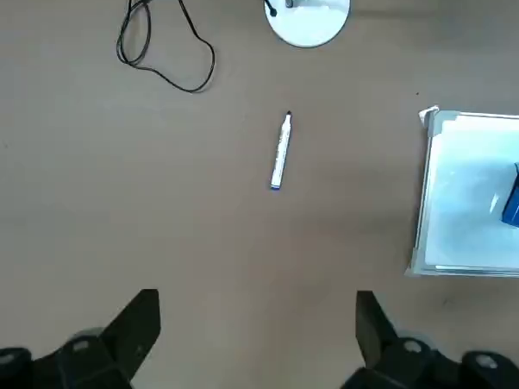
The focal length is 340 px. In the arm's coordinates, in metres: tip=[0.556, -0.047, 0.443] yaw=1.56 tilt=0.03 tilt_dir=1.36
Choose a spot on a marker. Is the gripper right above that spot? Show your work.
Marker: at (286, 126)
Going straight down, the gripper lands at: (268, 182)
Gap right in the image: about 0.031 m
Gap up in the image: about 0.097 m
Image right, in the arm's axes = (cos(yaw), sin(yaw)) = (cos(1.56), sin(1.56)) = (0.011, 1.000)
Image up, in the arm's axes = (-sin(yaw), cos(yaw)) = (-1.000, 0.011)
Move = gap right * image right + gap up * image up = 0.031 * (0.011, 1.000) + 0.097 * (-1.000, 0.011) = (-0.097, 0.032) m
New position = tip + move = (0.556, -0.047) + (-0.097, 0.032) = (0.459, -0.015) m
Distance to move = sqrt((-0.097)^2 + 0.032^2) = 0.102 m
Lined up (within 0.02 m)? 0.102 >= 0.02, so no
